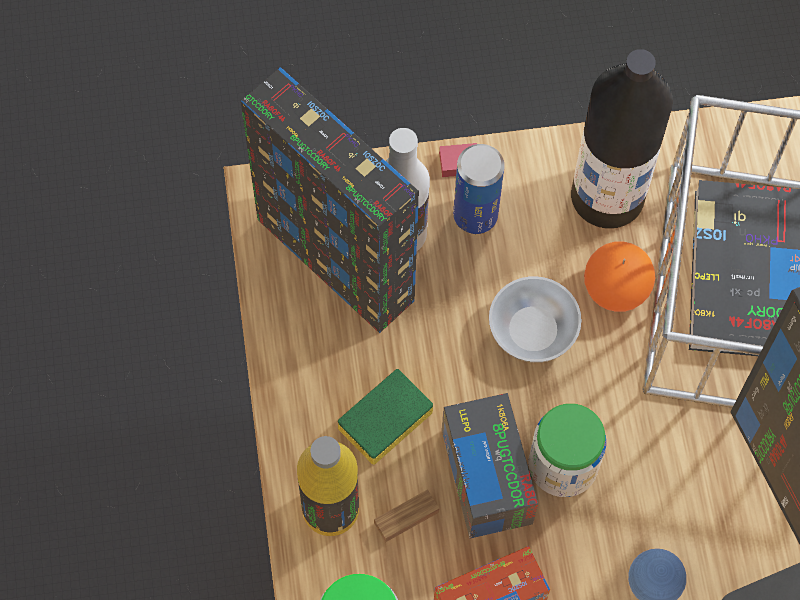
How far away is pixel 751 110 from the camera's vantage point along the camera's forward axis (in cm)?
208.2

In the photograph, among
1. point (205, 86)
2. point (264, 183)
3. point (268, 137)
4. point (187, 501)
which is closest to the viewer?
point (268, 137)

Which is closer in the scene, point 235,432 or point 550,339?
point 550,339

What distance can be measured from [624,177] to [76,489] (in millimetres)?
1144

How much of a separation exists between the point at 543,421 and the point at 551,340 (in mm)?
168

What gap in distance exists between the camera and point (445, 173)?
222.9 cm

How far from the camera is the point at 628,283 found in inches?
83.12

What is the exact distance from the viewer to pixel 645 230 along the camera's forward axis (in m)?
2.213

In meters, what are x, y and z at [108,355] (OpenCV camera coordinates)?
(-0.456, 0.087, 2.939)

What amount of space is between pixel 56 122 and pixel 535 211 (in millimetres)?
1155

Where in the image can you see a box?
(489,465)

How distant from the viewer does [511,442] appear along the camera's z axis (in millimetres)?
2026

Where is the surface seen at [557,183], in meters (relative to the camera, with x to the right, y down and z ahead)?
(0.187, -0.138, 2.236)

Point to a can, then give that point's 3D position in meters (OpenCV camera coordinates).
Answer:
(478,188), at (0.087, -0.124, 2.094)

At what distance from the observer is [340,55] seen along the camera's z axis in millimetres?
3154

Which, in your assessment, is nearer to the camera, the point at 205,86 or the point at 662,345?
the point at 662,345

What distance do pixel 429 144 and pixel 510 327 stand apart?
10.05 inches

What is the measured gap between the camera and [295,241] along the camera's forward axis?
2.156 metres

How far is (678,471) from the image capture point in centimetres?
209.7
